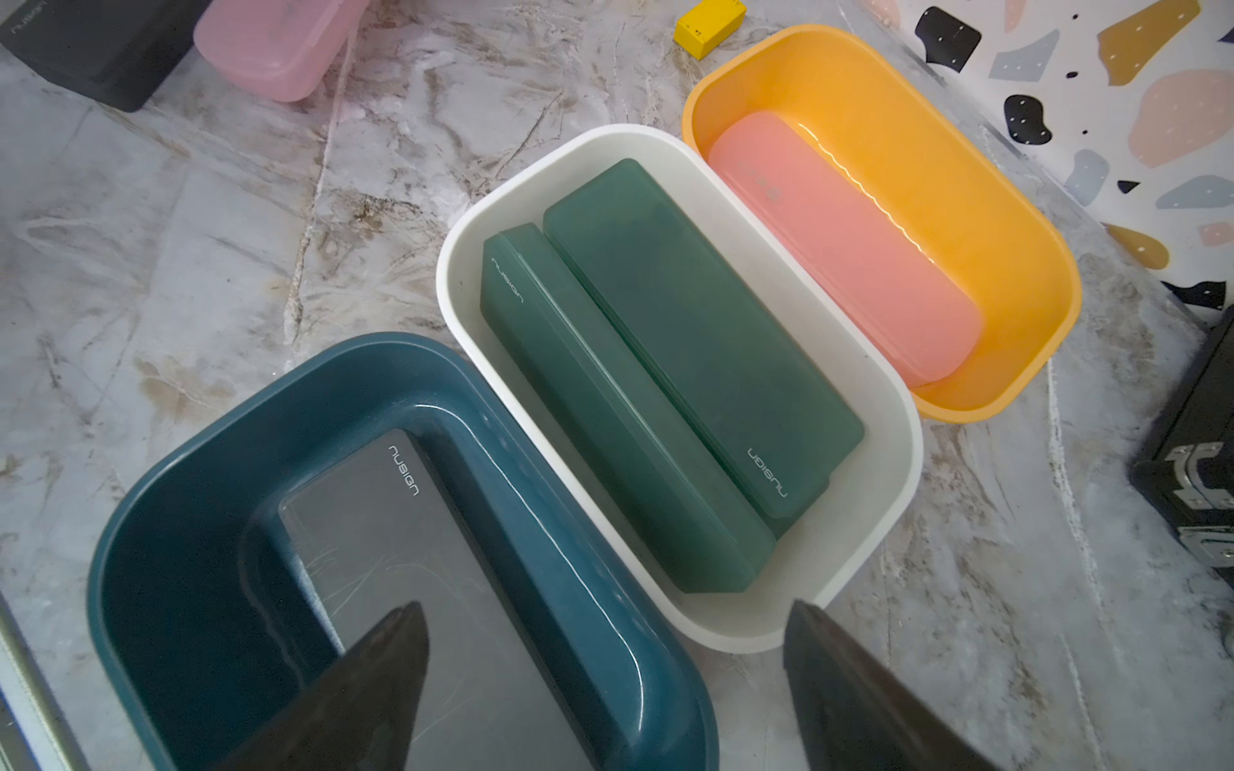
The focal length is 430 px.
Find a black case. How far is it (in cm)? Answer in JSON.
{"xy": [105, 49], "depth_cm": 26.6}
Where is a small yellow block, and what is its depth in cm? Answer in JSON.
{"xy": [696, 27], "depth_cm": 34.5}
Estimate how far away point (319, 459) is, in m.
0.234
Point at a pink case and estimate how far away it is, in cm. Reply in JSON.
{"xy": [272, 44], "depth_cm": 28.6}
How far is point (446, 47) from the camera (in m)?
0.329
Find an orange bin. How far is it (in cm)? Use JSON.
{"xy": [812, 76], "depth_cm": 30.9}
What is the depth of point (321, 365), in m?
0.192
